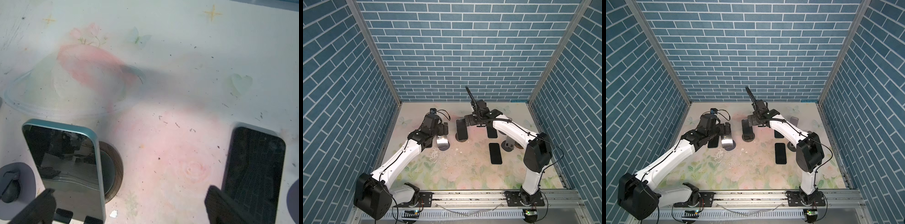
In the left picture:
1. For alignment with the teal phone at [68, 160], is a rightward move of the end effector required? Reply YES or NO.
NO
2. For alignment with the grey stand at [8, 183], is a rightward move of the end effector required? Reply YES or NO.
NO
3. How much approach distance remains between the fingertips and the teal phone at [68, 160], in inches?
Close to 2.0 in.
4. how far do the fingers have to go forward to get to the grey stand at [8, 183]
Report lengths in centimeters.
Looks like 10.8 cm.
